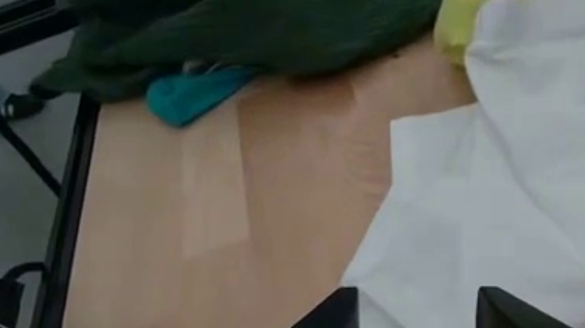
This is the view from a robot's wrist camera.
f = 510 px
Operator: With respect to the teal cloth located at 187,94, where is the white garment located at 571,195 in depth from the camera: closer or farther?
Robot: closer
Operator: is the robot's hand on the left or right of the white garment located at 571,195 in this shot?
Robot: left
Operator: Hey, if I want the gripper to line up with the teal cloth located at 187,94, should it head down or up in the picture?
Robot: up
